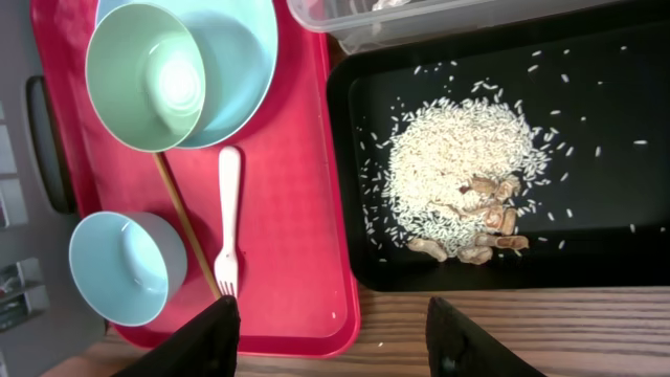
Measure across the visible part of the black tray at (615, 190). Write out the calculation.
Real size: about 18.8 cm
Opposite edges: (498, 27), (504, 288)
Size in pixels = sqrt((504 - 498)^2 + (288 - 27)^2) = 261 px
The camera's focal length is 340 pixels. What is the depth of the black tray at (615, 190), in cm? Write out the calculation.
Depth = focal length * real size / size in pixels = 340 * 18.8 / 261 = 24.5 cm
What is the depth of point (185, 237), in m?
0.36
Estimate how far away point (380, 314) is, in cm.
31.9
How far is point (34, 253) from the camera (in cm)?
34.6
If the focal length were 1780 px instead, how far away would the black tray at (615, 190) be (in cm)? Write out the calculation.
Depth = focal length * real size / size in pixels = 1780 * 18.8 / 261 = 128.2 cm
